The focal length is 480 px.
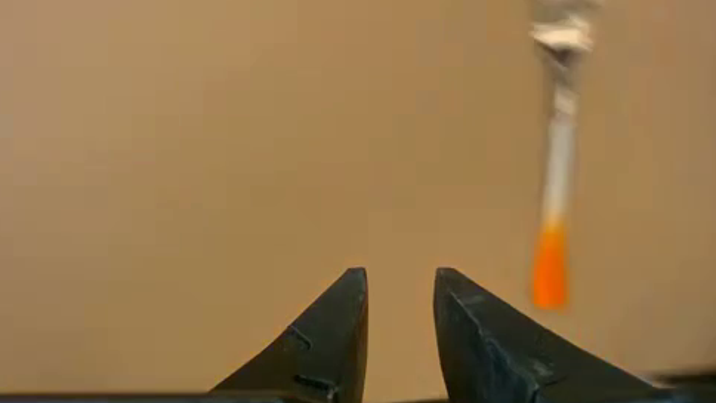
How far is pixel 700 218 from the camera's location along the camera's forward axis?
0.980ft

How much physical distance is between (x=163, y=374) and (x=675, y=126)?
350mm

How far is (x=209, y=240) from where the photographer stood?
0.938 feet

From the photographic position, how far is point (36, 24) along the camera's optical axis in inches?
9.66

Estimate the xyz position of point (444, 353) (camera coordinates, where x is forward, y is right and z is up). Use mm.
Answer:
(96, 17, -30)

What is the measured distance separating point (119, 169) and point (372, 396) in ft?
0.699

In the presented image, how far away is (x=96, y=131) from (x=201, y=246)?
0.277ft

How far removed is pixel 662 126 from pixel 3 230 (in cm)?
38.6

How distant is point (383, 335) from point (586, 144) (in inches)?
6.73

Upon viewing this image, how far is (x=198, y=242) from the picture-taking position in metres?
0.286

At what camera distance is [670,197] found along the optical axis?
0.294 meters

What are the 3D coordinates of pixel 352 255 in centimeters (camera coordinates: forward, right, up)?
(29.4, -0.3, -3.3)

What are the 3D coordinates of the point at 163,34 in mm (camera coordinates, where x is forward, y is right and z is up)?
(251, -100, 86)

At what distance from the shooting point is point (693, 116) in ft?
0.919

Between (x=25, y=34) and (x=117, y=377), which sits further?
(x=117, y=377)

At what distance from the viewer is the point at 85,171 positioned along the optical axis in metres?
0.267

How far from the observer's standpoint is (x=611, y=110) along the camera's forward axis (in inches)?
10.89

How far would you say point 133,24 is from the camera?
0.247m

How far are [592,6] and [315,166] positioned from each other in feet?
0.573
